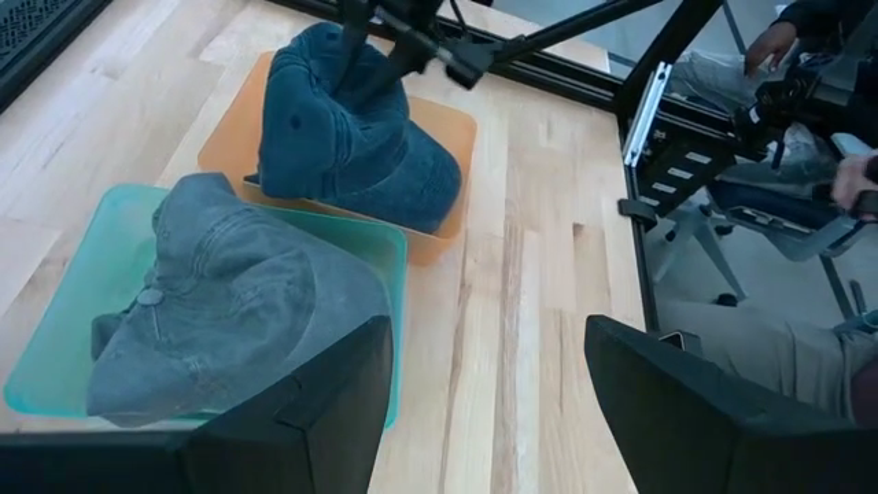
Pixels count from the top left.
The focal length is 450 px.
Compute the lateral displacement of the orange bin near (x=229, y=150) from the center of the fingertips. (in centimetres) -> left by 22.6 centimetres
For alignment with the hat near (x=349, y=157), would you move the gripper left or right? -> left
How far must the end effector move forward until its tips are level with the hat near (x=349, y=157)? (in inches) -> about 12.2 inches
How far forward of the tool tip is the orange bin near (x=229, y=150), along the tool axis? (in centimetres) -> about 35.7 centimetres
